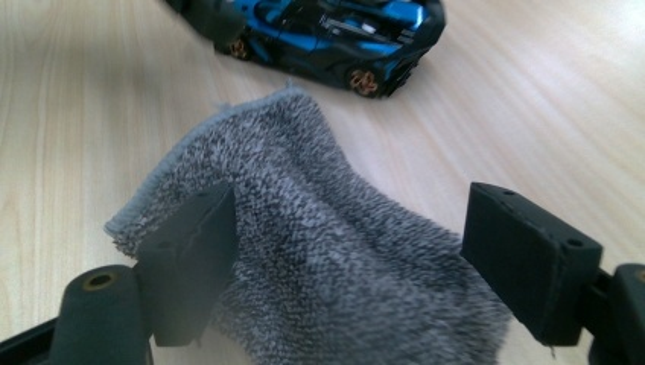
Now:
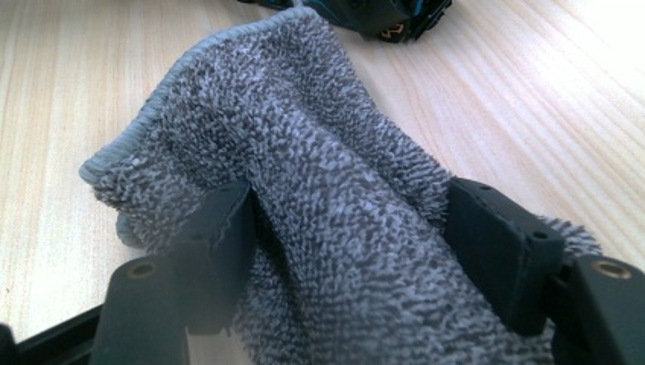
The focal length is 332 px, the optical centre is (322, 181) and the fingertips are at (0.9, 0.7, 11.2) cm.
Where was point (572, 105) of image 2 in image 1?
[516, 154]
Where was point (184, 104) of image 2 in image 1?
[197, 164]
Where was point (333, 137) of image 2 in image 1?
[314, 199]
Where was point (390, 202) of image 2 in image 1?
[354, 250]
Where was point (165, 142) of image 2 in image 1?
[173, 192]
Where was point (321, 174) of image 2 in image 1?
[303, 230]
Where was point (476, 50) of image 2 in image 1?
[440, 104]
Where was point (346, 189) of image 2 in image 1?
[320, 243]
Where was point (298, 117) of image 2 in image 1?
[289, 183]
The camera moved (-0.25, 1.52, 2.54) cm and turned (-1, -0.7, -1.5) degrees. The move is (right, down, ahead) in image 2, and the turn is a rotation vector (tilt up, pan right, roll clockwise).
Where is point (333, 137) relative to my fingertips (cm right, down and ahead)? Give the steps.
Match in image 1: (314, 199)
Lens distortion: small
Corrected for the turn = (314, 199) rotated by (1, 0.7, 1.5) degrees = (318, 193)
Shift in y = 193 - 137 = 56 px
Pixels from centre = 193 - 181 = 12 px
Depth = (focal length * move down - pixels from centre * move ahead) / shift = (332 * 1.52 - 12 * 2.54) / 56 = (504.64 - 30.48) / 56 = 474.16 / 56 = 8.5 cm
Right of the camera = (x - centre x) * depth / focal length = (333 - 322) * 8.5 / 332 = 0.3 cm
Down from the camera = (y - centre y) * depth / focal length = (137 - 181) * 8.5 / 332 = -1.1 cm
Offset = (right, down, depth) - fingertips = (0.3, -1.1, 8.5) - (0.9, 0.7, 11.2) = (-0.6, -1.8, -2.7) cm
Between the fingers? no
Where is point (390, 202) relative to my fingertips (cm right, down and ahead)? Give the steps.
Match in image 1: (354, 250)
Lens distortion: small
Corrected for the turn = (354, 250) rotated by (1, 0.7, 1.5) degrees = (356, 245)
Shift in y = 245 - 202 = 43 px
Pixels from centre = 245 - 181 = 64 px
Depth = (focal length * move down - pixels from centre * move ahead) / shift = (332 * 1.52 - 64 * 2.54) / 43 = (504.64 - 162.56) / 43 = 342.08 / 43 = 8.0 cm
Right of the camera = (x - centre x) * depth / focal length = (390 - 322) * 8.0 / 332 = 1.6 cm
Down from the camera = (y - centre y) * depth / focal length = (202 - 181) * 8.0 / 332 = 0.5 cm
Offset = (right, down, depth) - fingertips = (1.6, 0.5, 8.0) - (0.9, 0.7, 11.2) = (0.7, -0.2, -3.2) cm
Between the fingers? maybe
